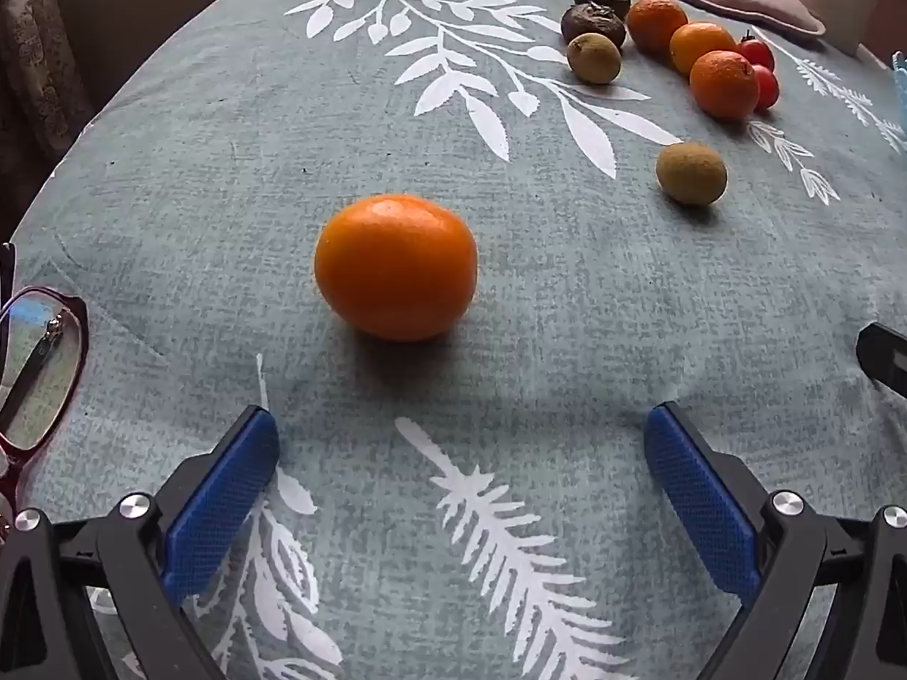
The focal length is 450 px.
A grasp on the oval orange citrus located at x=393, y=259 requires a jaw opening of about 1.6 inches.
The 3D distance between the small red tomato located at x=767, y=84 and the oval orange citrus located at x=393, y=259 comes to 9.4 inches.
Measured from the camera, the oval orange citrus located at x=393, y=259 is 3.9 inches away.
